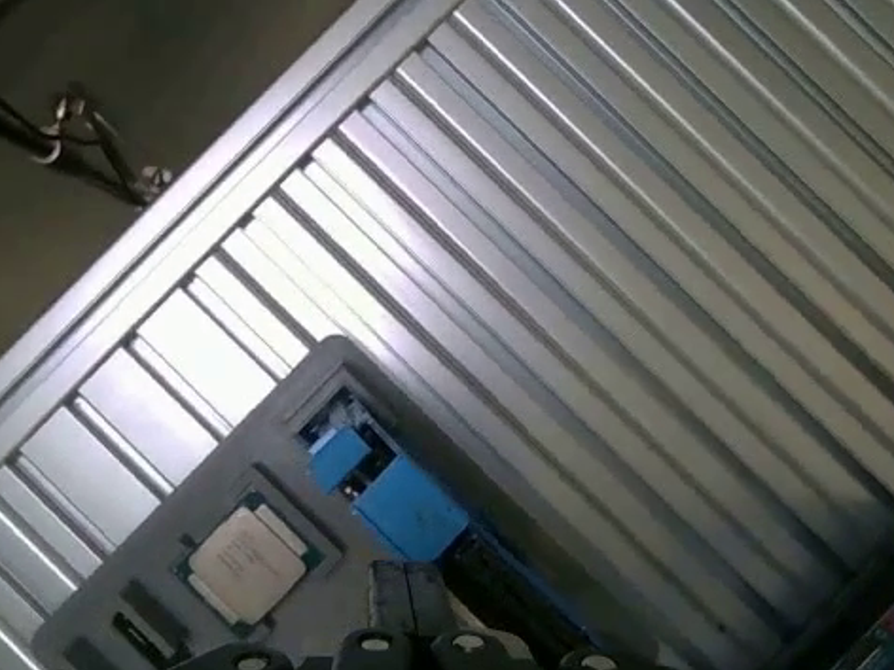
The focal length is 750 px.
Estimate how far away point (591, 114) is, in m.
0.359
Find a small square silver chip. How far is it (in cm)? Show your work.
Pixel: (243, 561)
Edges: (213, 530), (281, 598)
Size in the image = √((281 − 213)² + (598 − 530)²) = 96 px
Actual size ≈ 4.3 cm
Depth = focal length × actual size ÷ size in the image = 750 × 4.3 ÷ 96 = 33.6 cm
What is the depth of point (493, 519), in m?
0.341
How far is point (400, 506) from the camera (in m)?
0.192
